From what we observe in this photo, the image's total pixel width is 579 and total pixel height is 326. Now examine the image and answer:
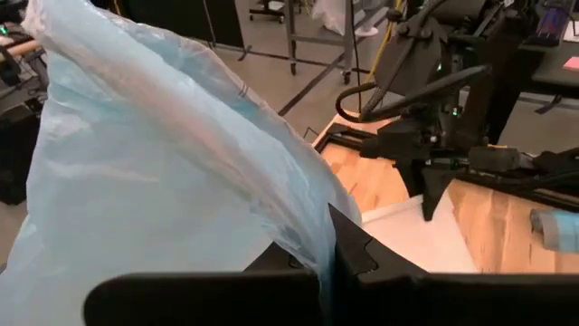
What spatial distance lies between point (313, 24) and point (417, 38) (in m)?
2.732

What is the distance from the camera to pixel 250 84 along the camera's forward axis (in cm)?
286.0

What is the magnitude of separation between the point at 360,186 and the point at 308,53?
2.729 metres

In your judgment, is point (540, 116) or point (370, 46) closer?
point (540, 116)

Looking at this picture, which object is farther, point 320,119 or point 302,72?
point 302,72

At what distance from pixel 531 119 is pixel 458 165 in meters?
2.312

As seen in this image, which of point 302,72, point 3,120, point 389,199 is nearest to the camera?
point 389,199

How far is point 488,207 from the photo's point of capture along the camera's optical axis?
2.256 ft

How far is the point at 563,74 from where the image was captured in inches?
31.94

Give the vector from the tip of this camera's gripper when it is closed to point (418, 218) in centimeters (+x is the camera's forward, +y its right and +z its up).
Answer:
(29.7, 16.6, -5.4)

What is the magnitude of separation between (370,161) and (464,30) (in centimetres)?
55.1

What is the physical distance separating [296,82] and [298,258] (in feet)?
9.314

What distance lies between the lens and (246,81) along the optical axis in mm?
2915

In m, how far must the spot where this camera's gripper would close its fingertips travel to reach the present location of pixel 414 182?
0.315

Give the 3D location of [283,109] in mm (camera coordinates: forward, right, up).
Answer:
(2479, -69, 480)

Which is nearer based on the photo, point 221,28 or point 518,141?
point 518,141

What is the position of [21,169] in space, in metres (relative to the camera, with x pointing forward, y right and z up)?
(1.983, -1.851, -0.026)

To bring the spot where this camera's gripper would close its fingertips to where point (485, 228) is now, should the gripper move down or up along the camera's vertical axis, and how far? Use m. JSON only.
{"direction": "down", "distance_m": 0.121}

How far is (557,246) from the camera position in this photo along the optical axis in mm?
598

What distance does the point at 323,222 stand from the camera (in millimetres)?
86

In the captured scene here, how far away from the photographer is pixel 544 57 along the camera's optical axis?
806 millimetres

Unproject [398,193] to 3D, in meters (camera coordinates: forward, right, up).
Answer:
(0.753, 0.275, -0.070)

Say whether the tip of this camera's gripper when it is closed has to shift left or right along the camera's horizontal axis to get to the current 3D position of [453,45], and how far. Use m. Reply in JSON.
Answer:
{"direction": "right", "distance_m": 0.156}

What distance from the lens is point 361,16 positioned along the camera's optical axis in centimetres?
260.7

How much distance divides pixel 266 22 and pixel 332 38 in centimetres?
189.0

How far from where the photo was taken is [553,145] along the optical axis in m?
1.850

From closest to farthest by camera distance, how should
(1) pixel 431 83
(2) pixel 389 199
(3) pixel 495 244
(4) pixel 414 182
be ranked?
(1) pixel 431 83
(4) pixel 414 182
(3) pixel 495 244
(2) pixel 389 199
